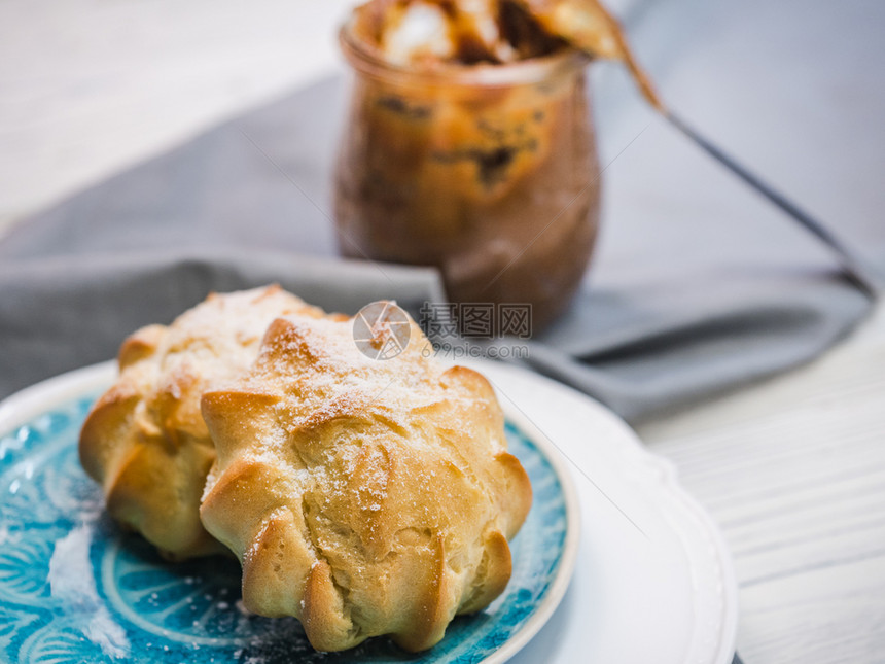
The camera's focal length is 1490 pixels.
- the golden baked pastry at (x=361, y=487) how wide
A rough figure will do. Don't use digits.
- Three inches.
- Compute the real length of the glass jar rim at (x=462, y=71). A rough figure will do. Don't use digits.
- Three inches.
- What's the actual width across the glass jar? A rough figure will do. Don't use digits.
- Three inches.
- Identify whichever of the glass jar rim at (x=462, y=71) and the golden baked pastry at (x=361, y=487) lies farther from the camera.
- The glass jar rim.
- What distance is there between the glass jar rim at (x=462, y=71) and the golden baked pastry at (x=361, y=487)? A rough figure will do. Don't use digits.
- Six inches.
